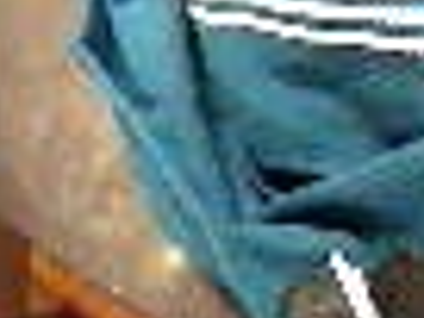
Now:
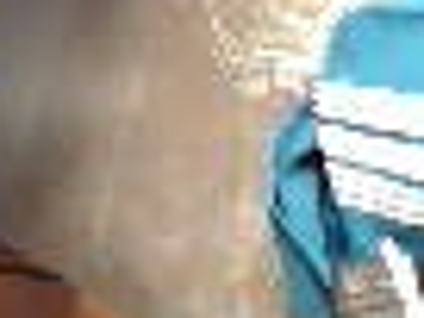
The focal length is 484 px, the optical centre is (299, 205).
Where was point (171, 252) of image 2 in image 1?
[42, 136]
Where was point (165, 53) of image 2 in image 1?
out of view
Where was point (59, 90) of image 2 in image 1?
out of view
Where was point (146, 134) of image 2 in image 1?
out of view
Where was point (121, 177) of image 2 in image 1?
out of view
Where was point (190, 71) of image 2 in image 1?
out of view
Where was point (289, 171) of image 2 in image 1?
out of view
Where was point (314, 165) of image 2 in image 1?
out of view
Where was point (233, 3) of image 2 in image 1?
out of view
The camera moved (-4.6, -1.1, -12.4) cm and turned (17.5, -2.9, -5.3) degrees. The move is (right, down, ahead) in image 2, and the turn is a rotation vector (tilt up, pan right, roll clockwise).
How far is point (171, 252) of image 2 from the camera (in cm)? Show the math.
Match in image 1: (42, 136)
Lens distortion: too large to triangulate
Depth ~ 45.1 cm
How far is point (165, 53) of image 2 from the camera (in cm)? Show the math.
Match in image 1: out of view, so can't triangulate
Depth ~ 52.2 cm
